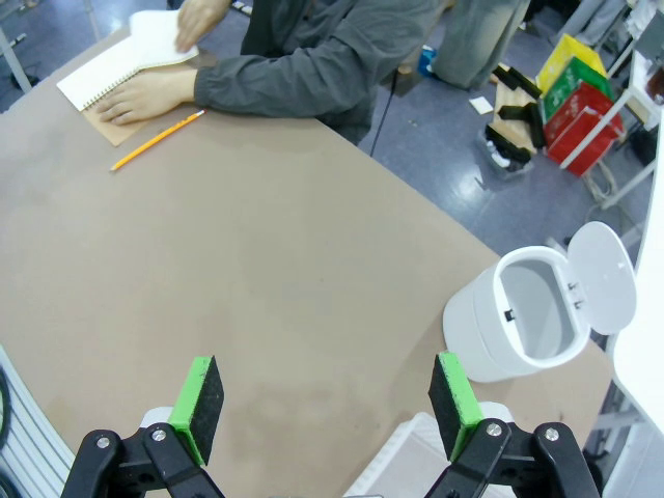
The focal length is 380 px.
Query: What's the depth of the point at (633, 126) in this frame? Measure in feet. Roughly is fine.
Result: 6 ft
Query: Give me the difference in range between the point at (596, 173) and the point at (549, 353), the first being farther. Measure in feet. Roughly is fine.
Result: 5 ft
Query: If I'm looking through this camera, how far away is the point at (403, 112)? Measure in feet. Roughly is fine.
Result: 6 ft
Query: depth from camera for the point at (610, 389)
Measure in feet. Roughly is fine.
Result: 5 ft
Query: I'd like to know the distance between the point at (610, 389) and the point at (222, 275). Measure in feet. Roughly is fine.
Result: 6 ft
